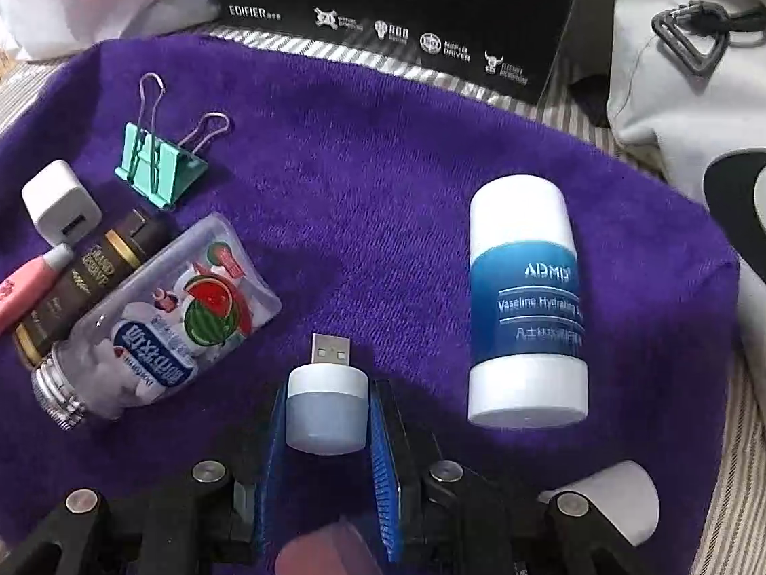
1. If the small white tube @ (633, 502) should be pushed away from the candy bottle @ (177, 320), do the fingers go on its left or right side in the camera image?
left
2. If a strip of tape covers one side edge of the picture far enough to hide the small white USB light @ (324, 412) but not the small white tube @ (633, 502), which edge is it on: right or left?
left
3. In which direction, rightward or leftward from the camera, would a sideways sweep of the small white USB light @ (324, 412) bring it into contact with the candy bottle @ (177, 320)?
leftward
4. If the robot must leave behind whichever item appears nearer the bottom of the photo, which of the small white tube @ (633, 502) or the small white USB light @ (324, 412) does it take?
the small white USB light
